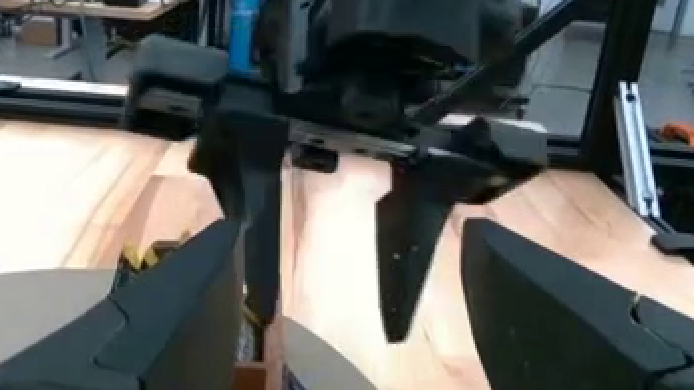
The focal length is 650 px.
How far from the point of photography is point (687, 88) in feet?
14.281

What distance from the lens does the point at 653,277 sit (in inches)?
20.85

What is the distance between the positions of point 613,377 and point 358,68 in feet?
0.657

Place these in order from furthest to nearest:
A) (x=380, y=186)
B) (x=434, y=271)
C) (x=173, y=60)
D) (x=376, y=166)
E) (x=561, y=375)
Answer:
(x=376, y=166)
(x=380, y=186)
(x=434, y=271)
(x=173, y=60)
(x=561, y=375)

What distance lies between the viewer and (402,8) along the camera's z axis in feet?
0.722

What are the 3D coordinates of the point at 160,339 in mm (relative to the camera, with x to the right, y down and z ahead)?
(-19, 15, 66)

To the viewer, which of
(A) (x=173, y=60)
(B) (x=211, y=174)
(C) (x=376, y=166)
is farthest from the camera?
(C) (x=376, y=166)

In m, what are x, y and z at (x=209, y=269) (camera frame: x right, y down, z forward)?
(-0.018, 0.010, 0.085)

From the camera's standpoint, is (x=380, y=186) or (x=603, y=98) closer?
(x=380, y=186)

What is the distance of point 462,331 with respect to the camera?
0.428 meters

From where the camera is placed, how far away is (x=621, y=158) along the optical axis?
28.23 inches

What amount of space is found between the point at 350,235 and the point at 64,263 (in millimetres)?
221

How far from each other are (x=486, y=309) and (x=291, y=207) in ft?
1.556

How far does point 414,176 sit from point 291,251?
0.242 meters

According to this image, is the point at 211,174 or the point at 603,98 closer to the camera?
the point at 211,174

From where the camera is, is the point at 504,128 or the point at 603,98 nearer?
the point at 504,128

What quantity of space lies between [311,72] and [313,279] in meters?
0.235

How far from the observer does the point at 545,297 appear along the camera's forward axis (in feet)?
0.262

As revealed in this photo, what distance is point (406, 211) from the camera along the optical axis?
26.6 centimetres

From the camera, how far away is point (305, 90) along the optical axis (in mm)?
256

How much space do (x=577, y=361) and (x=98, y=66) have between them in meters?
2.353

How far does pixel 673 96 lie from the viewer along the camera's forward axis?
13.380ft

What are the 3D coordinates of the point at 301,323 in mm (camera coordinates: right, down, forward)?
(-30, 80, 414)
